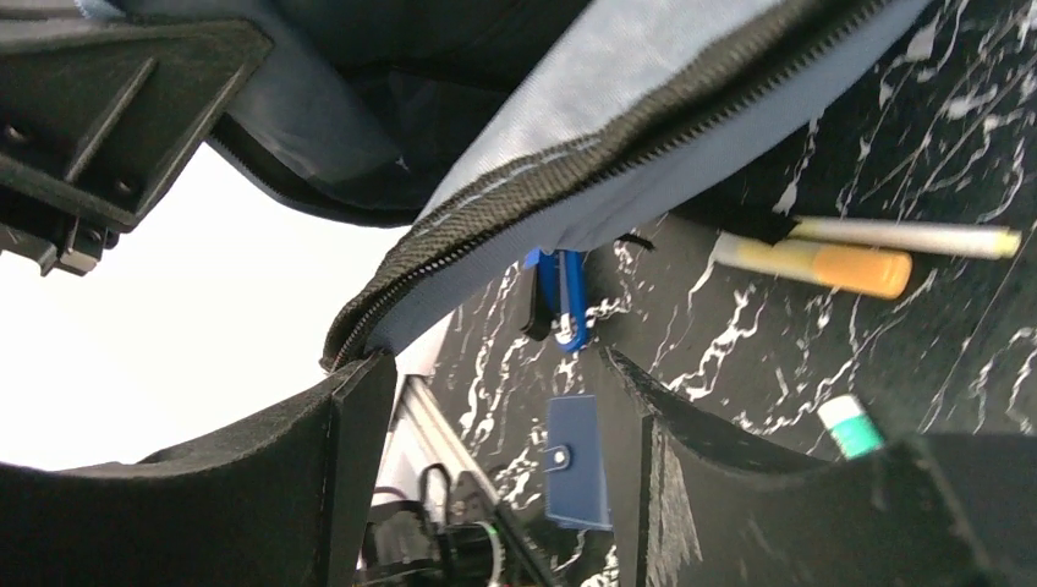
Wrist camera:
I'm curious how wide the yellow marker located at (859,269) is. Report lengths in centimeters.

2.3 centimeters

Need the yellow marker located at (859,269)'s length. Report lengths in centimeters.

11.9 centimeters

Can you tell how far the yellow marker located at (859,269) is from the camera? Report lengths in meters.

0.293 meters

